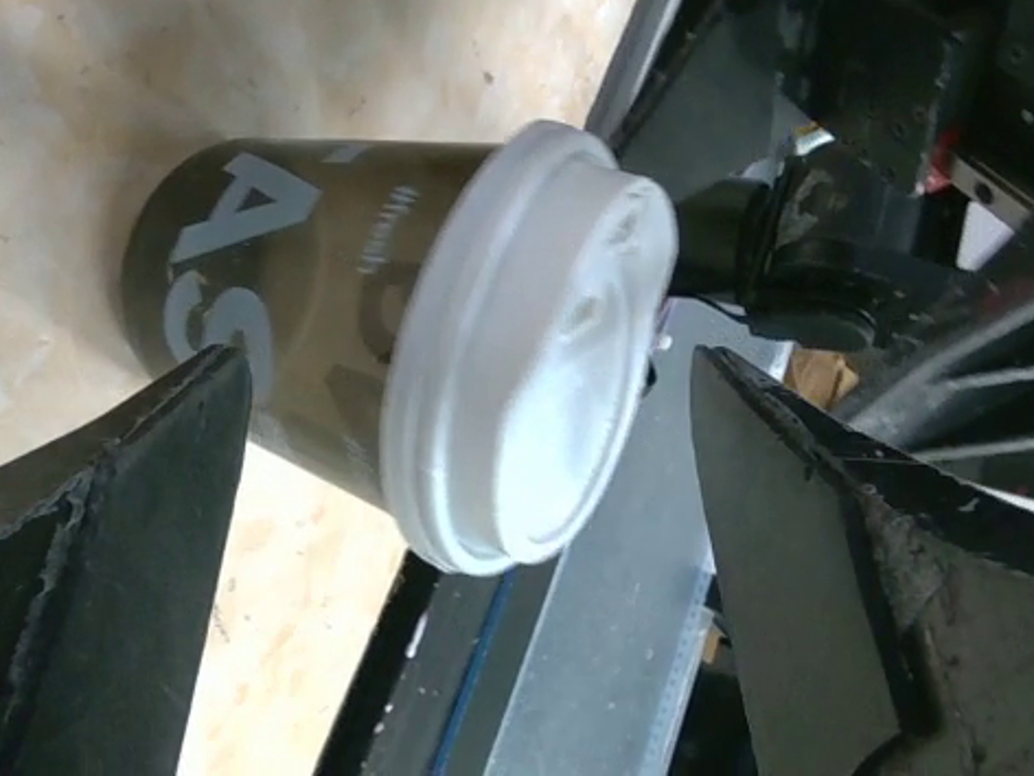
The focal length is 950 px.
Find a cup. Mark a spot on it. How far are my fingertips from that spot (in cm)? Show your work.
Where the fingertips would meet: pixel (466, 373), depth ≈ 14.9 cm
Cup: pixel (428, 281), depth ≈ 15.7 cm
Forward = object depth - fingertip depth = 15.7 - 14.9 = 0.8 cm
Right of the fingertips ≈ -0.6 cm
Down from the fingertips ≈ -1.4 cm
Distance = √(forward² + right² + down²) = √(0.8² + (-0.6)² + (-1.4)²) = 1.7 cm
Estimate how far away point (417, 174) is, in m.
0.177
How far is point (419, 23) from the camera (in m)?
0.299
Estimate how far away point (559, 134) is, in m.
0.171
